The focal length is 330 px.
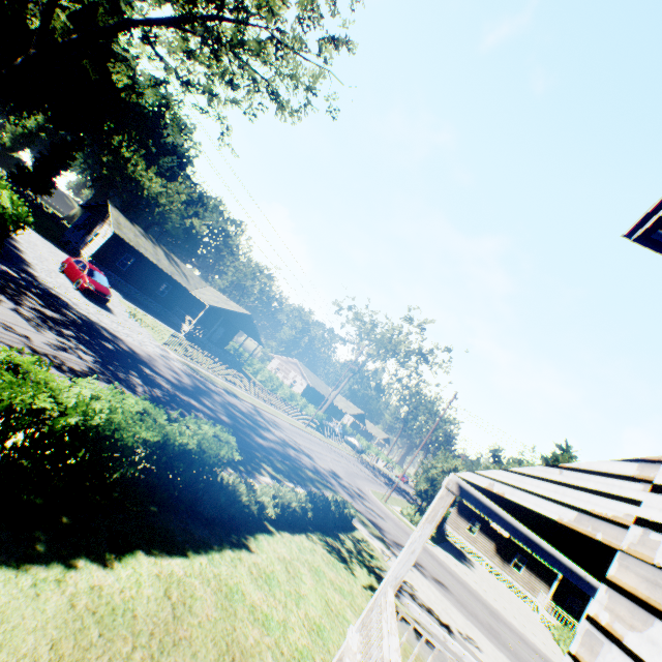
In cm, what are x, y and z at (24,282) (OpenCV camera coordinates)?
(-1366, -214, 1474)

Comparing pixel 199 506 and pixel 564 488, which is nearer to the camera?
pixel 564 488

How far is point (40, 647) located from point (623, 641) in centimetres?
548

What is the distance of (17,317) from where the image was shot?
11.0 meters

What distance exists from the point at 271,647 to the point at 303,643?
979mm

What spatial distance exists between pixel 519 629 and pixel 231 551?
2397 centimetres

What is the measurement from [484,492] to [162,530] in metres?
6.26

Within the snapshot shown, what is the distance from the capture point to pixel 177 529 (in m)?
7.04

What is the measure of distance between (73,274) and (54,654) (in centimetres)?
2334

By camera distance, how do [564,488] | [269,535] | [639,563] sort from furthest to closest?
[269,535]
[564,488]
[639,563]

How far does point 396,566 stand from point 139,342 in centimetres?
1856

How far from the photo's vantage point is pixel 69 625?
4.06 metres

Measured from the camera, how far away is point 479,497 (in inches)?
261

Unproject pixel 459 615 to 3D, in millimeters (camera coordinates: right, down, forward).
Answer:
(5796, 12827, 14898)

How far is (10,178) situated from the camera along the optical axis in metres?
56.5

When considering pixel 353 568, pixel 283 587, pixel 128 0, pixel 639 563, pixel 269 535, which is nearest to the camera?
pixel 639 563

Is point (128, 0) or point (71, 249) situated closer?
point (71, 249)

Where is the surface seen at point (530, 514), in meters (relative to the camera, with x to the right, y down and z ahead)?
(2.35, 2.17, 3.91)

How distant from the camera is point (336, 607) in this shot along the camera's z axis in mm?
8578

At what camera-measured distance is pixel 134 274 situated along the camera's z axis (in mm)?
35031

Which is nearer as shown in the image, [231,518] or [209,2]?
[231,518]

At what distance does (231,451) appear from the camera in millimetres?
8070

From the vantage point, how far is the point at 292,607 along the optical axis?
24.0ft
